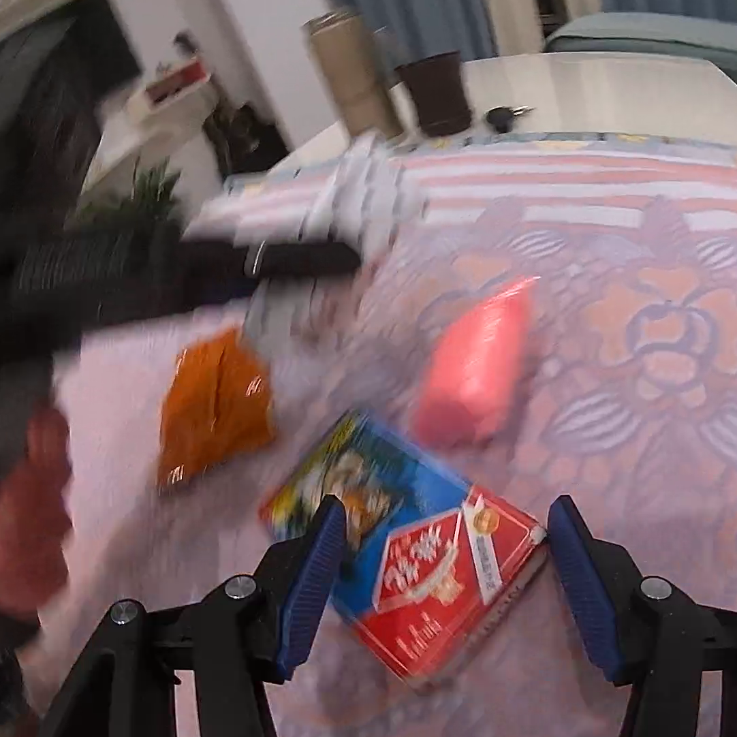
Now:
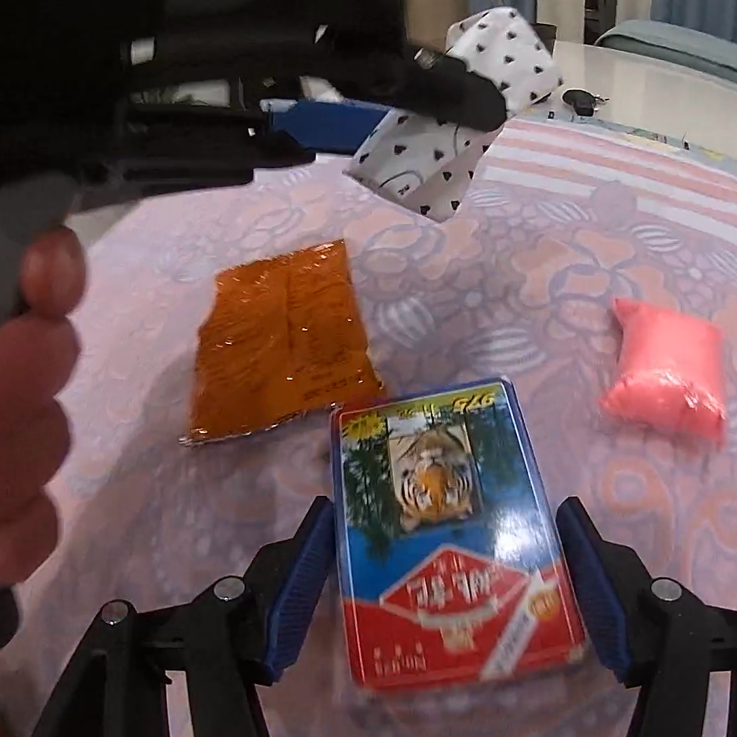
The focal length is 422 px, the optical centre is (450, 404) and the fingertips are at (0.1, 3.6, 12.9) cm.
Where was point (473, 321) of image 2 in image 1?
[346, 371]
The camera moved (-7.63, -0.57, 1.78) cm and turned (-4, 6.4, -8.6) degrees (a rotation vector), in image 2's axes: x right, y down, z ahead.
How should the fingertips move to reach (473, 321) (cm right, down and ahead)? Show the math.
Same point in image 1: (346, 371)
Lens distortion: small
With the camera's turn undone = (346, 371) rotated by (4, -6.4, 8.6) degrees = (302, 320)
Parallax in x = 302 - 473 = -171 px
Pixels from centre = 302 - 450 = -148 px
Depth = (focal length * move right - pixels from centre * move ahead) / parallax = (422 * (-7.63) - (-148) * 1.78) / (-171) = (-3219.86 - (-263.44)) / (-171) = -2956.42 / (-171) = 17.3 cm
Right of the camera = (x - centre x) * depth / focal length = (473 - 450) * 17.3 / 422 = 0.9 cm
Down from the camera = (y - centre y) * depth / focal length = (321 - 404) * 17.3 / 422 = -3.4 cm
Offset = (right, down, depth) - fingertips = (0.9, -3.4, 17.3) - (0.1, 3.6, 12.9) = (0.8, -7.0, 4.4) cm
If I closed now, would that point be between the fingertips? no
